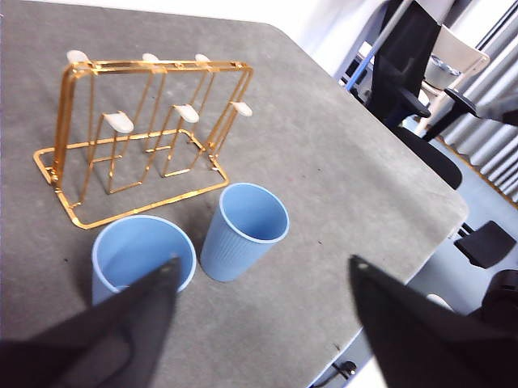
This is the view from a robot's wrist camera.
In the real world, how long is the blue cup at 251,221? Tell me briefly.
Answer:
It measures roughly 117 mm.
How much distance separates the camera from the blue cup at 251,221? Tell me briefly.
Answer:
About 449 mm.
